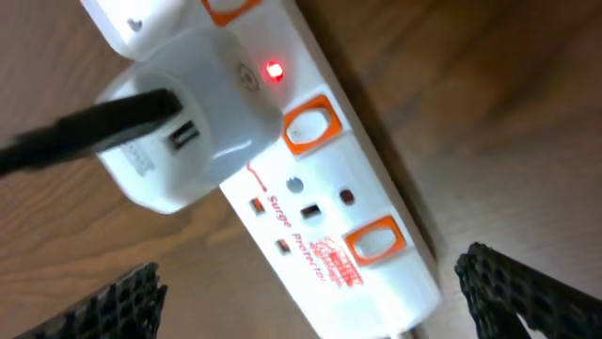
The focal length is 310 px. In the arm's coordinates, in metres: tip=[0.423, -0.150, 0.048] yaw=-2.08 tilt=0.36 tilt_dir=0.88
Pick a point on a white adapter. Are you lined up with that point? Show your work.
White adapter: pixel (183, 132)
Going straight down, the gripper lands at: (330, 219)
Gap right in the picture ≈ -0.038 m
Gap up in the picture ≈ 0.043 m
Picture right, in the arm's axes = (cos(yaw), sin(yaw)) = (cos(-2.08), sin(-2.08)) = (-0.487, -0.873)
Picture up, in the arm's axes = (-sin(yaw), cos(yaw)) = (0.873, -0.487)
Move = gap right * picture right + gap up * picture up = -0.038 * (-0.487, -0.873) + 0.043 * (0.873, -0.487) = (0.056, 0.012) m
New position = tip + move = (0.423, -0.150) + (0.056, 0.012) = (0.479, -0.138) m
Length of the move = sqrt(0.056^2 + 0.012^2) = 0.057 m
Lined up (within 0.02 m)? 0.057 >= 0.02, so no
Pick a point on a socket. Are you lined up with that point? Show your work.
Socket: pixel (320, 188)
Going straight down, the gripper lands at: (330, 219)
Gap right in the picture ≈ -0.005 m
Gap up in the picture ≈ 0.013 m
Picture right, in the arm's axes = (cos(yaw), sin(yaw)) = (cos(-2.08), sin(-2.08)) = (-0.487, -0.873)
Picture up, in the arm's axes = (-sin(yaw), cos(yaw)) = (0.873, -0.487)
Move = gap right * picture right + gap up * picture up = -0.005 * (-0.487, -0.873) + 0.013 * (0.873, -0.487) = (0.014, -0.002) m
New position = tip + move = (0.423, -0.150) + (0.014, -0.002) = (0.437, -0.152) m
Length of the move = sqrt(0.014^2 + (-0.002)^2) = 0.014 m
Lined up (within 0.02 m)? 0.014 < 0.02, so yes
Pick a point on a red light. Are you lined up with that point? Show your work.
Red light: pixel (274, 70)
Going straight down, the gripper lands at: (330, 219)
Gap right in the picture ≈ -0.023 m
Gap up in the picture ≈ 0.059 m
Picture right, in the arm's axes = (cos(yaw), sin(yaw)) = (cos(-2.08), sin(-2.08)) = (-0.487, -0.873)
Picture up, in the arm's axes = (-sin(yaw), cos(yaw)) = (0.873, -0.487)
Move = gap right * picture right + gap up * picture up = -0.023 * (-0.487, -0.873) + 0.059 * (0.873, -0.487) = (0.063, -0.009) m
New position = tip + move = (0.423, -0.150) + (0.063, -0.009) = (0.486, -0.159) m
Length of the move = sqrt(0.063^2 + (-0.009)^2) = 0.064 m
Lined up (within 0.02 m)? 0.064 >= 0.02, so no
